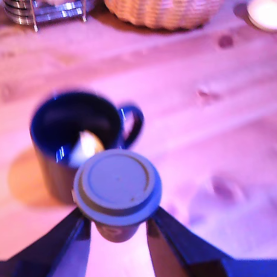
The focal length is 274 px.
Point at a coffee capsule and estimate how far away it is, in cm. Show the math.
Position in the image: (117, 186)
Edges: (74, 179), (161, 197)
Size in the image = √((161 - 74)² + (197 - 179)²) = 89 px
Real size ≈ 3.6 cm
Depth = focal length · real size / size in the image = 274 · 3.6 / 89 = 11.1 cm
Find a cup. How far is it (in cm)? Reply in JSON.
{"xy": [69, 133], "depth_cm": 30.4}
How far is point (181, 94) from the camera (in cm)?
39.7
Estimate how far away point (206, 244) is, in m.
0.09
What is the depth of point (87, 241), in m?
0.12
